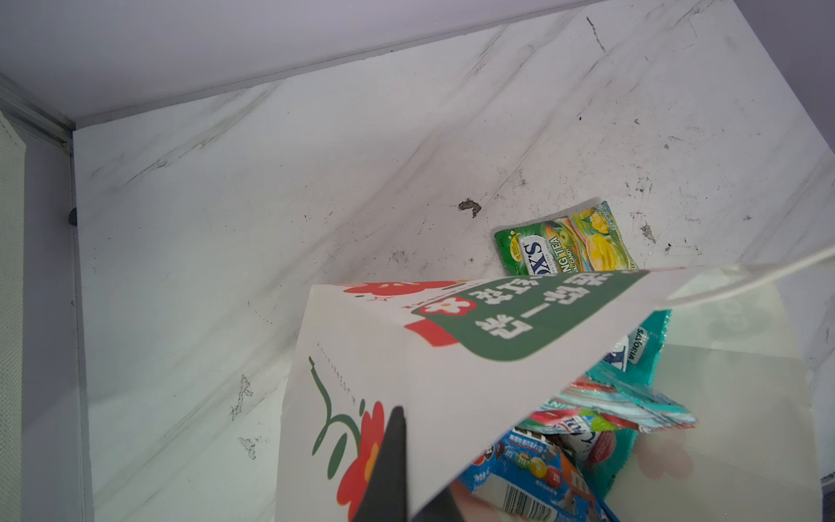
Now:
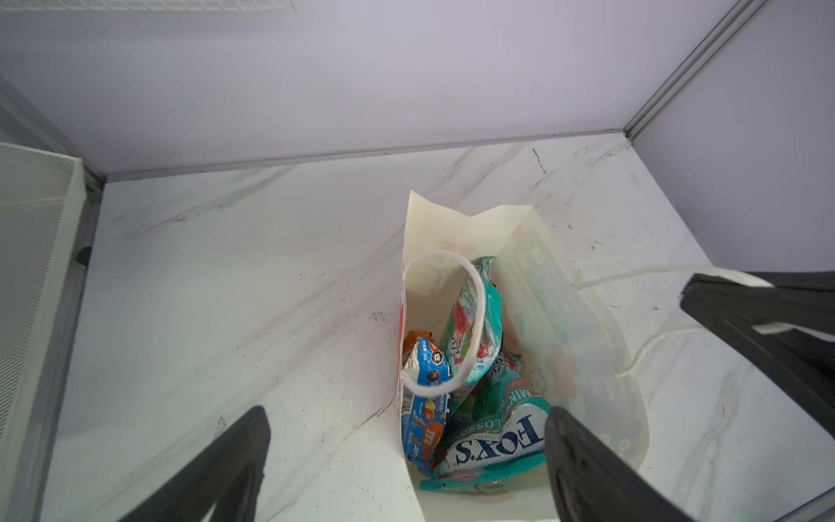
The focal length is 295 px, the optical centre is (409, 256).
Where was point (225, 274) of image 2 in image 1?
[222, 224]
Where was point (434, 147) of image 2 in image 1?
[453, 34]
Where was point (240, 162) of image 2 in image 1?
[217, 86]
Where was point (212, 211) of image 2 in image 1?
[196, 151]
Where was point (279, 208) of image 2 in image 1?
[270, 138]
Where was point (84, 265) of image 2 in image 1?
[75, 227]
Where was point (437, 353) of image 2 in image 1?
moved
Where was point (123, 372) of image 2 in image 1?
[136, 338]
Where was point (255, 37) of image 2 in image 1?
out of view
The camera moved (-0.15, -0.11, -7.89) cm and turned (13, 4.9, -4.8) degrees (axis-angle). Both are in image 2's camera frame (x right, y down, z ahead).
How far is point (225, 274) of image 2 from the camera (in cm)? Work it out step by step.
Same point in image 1: (222, 224)
Lens distortion: small
With the camera's turn undone = (222, 224) rotated by (-13, -4.9, 4.8) degrees = (186, 274)
Shift in x = 186 - 225 = -39 px
Pixels from centre = 186 - 409 = -223 px
Depth = (focal length × move right - pixels from centre × move ahead) / shift = (295 × (-0.15) - (-223) × (-7.89)) / (-39) = (-44.25 - 1759.47) / (-39) = -1803.72 / (-39) = 46.2 cm
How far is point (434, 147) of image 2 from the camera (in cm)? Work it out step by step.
Same point in image 1: (453, 34)
Lens distortion: small, but non-square pixels can throw off triangulation
Depth by eye ≈ 64.5 cm
